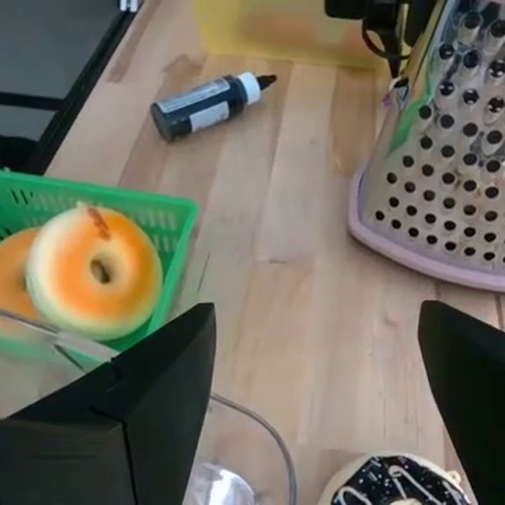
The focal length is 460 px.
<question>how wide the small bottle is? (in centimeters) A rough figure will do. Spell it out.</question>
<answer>three centimetres</answer>
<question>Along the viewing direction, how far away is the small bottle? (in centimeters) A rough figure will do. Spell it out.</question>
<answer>thirty-nine centimetres</answer>
